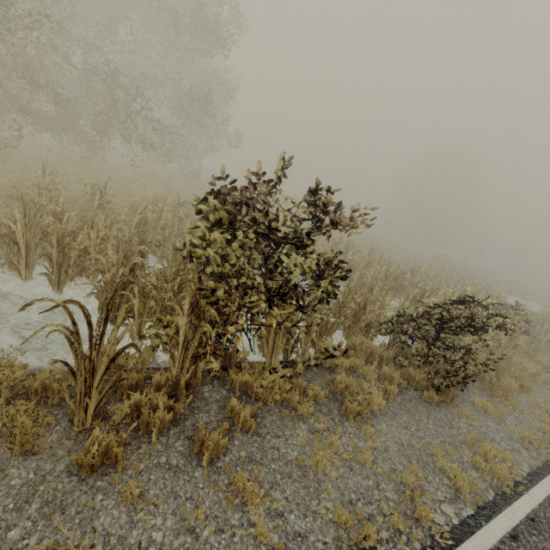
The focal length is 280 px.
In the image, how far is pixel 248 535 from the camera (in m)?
2.86

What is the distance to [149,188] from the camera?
1742 centimetres

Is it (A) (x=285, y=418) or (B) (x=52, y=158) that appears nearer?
(A) (x=285, y=418)

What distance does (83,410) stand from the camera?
125 inches

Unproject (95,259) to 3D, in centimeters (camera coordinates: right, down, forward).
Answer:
(-406, -34, 623)

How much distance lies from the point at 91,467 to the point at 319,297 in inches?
127

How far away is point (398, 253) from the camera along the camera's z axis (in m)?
29.7

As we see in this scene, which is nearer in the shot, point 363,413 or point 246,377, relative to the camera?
point 246,377

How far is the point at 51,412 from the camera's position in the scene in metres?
3.34

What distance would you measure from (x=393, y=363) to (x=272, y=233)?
5.34m

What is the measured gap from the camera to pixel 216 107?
26.6 meters

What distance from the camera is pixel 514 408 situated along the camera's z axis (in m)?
7.31

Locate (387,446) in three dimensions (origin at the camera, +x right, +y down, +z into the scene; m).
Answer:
(1.88, 2.88, 4.61)

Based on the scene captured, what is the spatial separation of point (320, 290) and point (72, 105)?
1914 centimetres

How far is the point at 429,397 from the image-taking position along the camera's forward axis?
6.23m

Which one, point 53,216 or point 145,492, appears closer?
point 145,492

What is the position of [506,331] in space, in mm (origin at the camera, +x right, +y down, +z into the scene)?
(5145, 1251, 6109)

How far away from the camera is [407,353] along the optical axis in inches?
292

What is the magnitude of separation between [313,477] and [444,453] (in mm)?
2851

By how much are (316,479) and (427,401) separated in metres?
3.88

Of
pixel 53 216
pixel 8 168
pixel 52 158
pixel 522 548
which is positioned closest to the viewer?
pixel 522 548

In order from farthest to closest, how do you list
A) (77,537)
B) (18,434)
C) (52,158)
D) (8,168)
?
(52,158)
(8,168)
(18,434)
(77,537)
